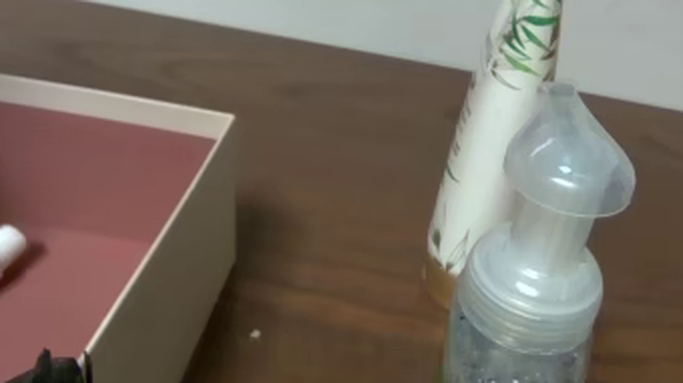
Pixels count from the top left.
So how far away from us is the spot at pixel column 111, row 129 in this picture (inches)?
approx. 12.3 inches
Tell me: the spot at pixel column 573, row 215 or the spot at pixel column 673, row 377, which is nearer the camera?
the spot at pixel column 573, row 215
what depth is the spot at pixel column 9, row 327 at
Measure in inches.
approx. 12.3 inches
